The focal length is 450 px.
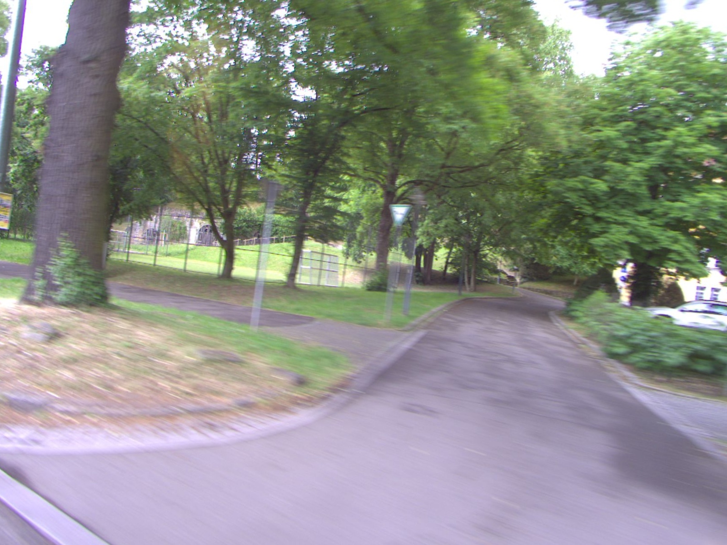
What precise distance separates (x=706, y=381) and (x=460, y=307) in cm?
1189

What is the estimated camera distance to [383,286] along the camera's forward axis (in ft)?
77.6

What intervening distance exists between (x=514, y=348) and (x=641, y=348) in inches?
103

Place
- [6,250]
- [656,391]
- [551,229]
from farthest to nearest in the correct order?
[551,229] > [6,250] > [656,391]

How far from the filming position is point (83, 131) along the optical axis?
5947mm

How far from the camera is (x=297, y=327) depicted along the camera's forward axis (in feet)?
33.1

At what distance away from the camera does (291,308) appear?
13.1m

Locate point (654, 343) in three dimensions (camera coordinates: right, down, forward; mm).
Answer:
(6070, 1426, 9586)

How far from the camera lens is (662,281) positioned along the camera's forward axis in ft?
79.5

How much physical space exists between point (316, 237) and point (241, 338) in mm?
11556

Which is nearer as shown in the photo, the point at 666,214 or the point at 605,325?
the point at 605,325

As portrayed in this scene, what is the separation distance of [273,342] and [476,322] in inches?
364

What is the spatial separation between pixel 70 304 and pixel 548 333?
1372 cm

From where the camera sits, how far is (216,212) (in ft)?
68.5

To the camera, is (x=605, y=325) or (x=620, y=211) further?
(x=620, y=211)

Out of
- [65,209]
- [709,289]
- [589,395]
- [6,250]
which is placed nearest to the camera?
[65,209]

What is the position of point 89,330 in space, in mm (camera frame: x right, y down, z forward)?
(-3427, 699, 5465)

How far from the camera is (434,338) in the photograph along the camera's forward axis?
10.7 meters

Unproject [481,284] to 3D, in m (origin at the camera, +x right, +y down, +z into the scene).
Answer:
(11.12, 1.11, 42.89)

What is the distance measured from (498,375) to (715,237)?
1980 centimetres

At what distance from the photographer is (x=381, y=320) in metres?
11.5

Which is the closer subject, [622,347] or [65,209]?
[65,209]

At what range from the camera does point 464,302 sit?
2413 cm
